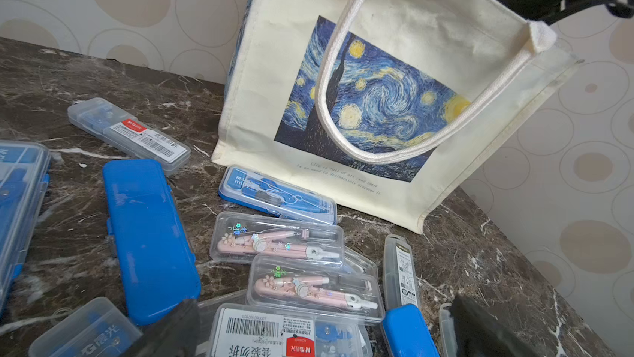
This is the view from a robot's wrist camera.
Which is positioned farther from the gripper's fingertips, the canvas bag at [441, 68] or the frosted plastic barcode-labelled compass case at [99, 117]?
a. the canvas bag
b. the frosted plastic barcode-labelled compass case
b
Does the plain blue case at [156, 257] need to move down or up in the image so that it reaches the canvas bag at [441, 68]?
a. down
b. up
b
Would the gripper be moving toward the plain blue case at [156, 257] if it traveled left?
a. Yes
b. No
a
